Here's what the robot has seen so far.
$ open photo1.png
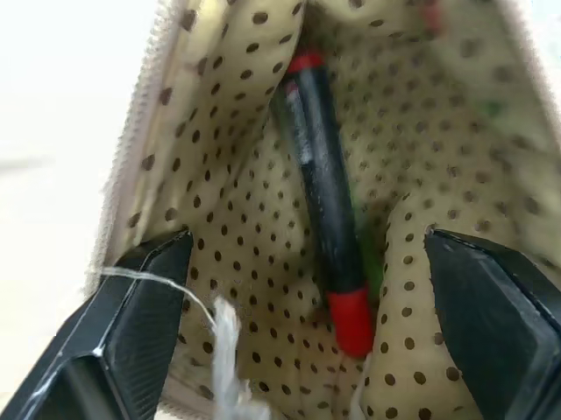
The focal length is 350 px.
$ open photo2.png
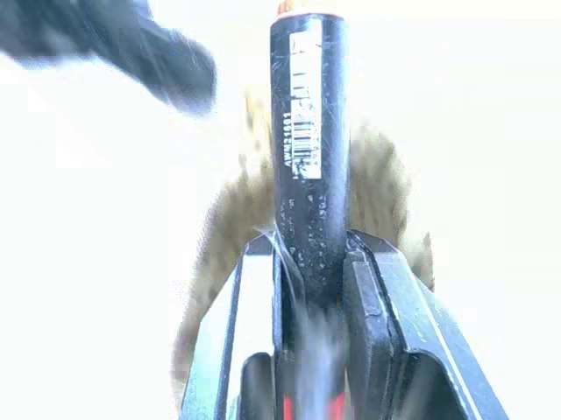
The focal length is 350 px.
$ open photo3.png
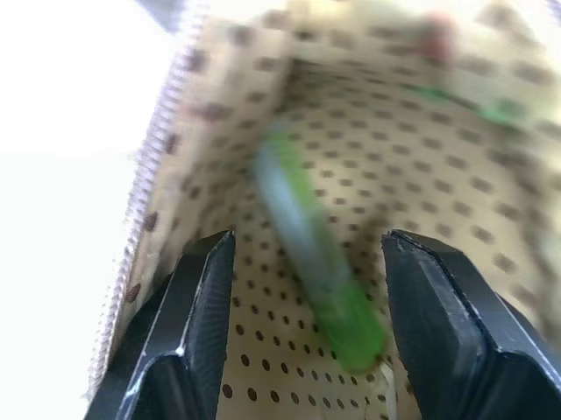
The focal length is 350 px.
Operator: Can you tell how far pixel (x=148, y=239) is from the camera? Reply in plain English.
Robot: 0.064 meters from the camera.
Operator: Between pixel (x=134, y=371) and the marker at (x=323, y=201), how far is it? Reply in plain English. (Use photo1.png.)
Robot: About 0.103 meters, straight-line.
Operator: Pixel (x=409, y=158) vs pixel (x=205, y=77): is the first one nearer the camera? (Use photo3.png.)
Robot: no
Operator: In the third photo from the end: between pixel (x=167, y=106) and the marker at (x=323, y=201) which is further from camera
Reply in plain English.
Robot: That would be the marker at (x=323, y=201).
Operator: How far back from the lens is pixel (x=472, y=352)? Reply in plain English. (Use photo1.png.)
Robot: I'd say 0.074 meters.
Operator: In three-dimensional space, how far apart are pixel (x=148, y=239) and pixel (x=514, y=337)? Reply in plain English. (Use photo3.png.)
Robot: roughly 0.067 meters
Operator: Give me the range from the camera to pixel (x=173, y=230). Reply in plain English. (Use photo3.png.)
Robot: It's about 0.073 meters away.
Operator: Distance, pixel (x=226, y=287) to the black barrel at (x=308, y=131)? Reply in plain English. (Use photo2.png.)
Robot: Straight line: 0.037 meters.
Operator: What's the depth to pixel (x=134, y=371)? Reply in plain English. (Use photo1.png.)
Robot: That's 0.063 meters.
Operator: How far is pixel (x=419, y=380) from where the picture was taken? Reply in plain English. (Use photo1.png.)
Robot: Close to 0.092 meters.
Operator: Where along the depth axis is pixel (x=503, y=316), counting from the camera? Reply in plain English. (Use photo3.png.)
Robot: Its depth is about 0.061 meters.
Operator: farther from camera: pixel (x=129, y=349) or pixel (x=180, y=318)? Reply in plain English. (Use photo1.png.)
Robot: That's pixel (x=180, y=318).
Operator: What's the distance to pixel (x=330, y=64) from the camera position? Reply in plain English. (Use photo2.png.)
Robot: Approximately 0.073 meters.
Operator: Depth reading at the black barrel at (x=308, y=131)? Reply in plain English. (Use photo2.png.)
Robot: Looks like 0.074 meters.
